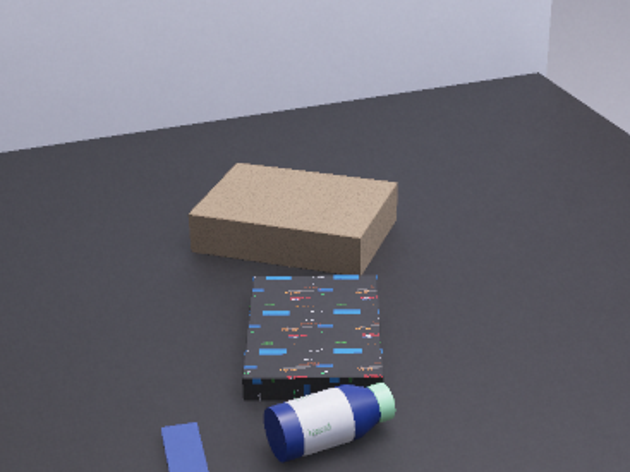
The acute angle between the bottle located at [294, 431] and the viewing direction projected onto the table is 65°.
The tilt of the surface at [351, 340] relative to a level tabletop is 0°.
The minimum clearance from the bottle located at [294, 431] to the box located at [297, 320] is 2 cm.
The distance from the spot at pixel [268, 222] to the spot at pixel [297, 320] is 16 cm.
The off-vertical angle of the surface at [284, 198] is 90°.
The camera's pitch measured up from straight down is 62°.
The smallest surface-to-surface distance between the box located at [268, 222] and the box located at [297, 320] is 4 cm.
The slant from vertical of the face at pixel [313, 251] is 0°.
